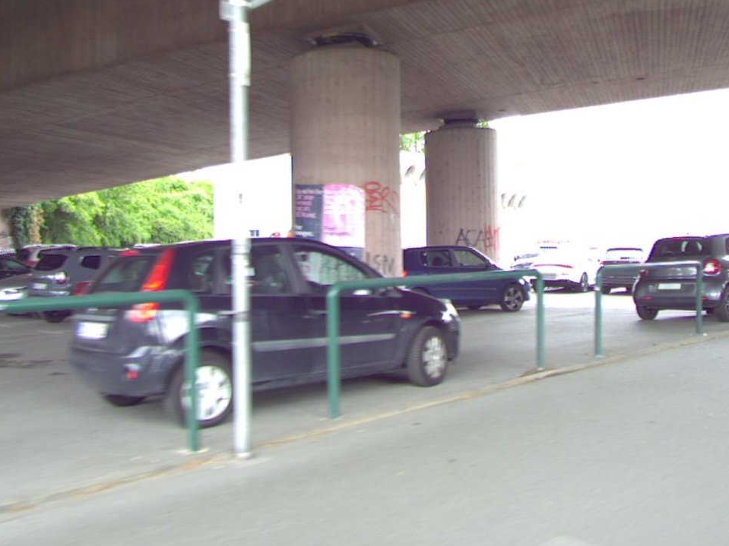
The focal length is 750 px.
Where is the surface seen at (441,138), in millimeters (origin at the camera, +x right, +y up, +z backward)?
(1941, 3292, -19069)

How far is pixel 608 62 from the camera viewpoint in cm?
1583

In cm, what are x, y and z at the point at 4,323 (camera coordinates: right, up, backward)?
(-794, -106, -1642)

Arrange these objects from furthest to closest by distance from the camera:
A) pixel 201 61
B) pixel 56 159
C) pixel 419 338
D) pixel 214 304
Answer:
1. pixel 56 159
2. pixel 201 61
3. pixel 419 338
4. pixel 214 304

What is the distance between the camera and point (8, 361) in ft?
34.2

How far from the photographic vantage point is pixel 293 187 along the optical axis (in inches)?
513

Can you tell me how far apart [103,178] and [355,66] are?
1804 cm

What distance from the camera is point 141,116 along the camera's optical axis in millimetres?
18398

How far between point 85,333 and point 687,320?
10.2 m

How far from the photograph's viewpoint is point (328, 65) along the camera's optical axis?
12.4 meters

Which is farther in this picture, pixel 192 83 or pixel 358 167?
pixel 192 83

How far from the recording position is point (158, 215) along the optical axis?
216 ft

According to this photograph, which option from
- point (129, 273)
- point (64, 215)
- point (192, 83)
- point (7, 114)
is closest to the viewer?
point (129, 273)

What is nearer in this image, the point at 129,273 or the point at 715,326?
the point at 129,273

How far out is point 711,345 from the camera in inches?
378

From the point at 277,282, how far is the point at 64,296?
230 centimetres

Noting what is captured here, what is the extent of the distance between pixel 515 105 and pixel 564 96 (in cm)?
127

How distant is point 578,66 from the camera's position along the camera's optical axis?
16.0 metres

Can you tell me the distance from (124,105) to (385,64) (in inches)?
301

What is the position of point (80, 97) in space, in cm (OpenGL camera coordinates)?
(-634, 378, -1644)

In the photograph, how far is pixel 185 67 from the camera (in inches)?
580

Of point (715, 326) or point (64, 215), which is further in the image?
point (64, 215)

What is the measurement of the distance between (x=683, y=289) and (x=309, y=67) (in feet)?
24.0
